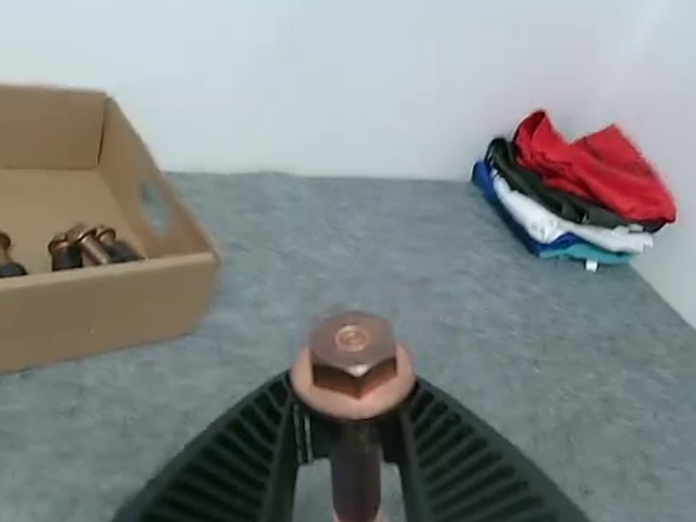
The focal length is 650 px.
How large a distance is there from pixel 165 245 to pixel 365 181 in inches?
10.78

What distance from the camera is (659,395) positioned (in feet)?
1.834

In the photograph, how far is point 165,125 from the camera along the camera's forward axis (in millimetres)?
535

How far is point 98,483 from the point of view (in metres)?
0.330

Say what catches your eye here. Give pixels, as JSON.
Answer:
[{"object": "bolt", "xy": [349, 356]}]

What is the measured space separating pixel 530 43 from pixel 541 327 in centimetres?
29.1

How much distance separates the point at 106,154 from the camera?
0.502m

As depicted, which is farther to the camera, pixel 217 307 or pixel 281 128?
pixel 281 128

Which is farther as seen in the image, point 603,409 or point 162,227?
point 603,409

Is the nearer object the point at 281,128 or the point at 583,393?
the point at 583,393

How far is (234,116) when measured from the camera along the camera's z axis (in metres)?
0.559

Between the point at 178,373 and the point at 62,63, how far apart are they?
23.7 cm

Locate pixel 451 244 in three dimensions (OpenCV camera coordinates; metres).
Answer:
(0.102, -0.016, 0.631)

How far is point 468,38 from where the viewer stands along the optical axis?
2.008ft

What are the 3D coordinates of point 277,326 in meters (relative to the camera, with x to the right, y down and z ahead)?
(-0.049, 0.046, 0.459)

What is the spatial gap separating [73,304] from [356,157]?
36.1cm

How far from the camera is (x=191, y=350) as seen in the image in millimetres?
415

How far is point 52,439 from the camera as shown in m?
0.339
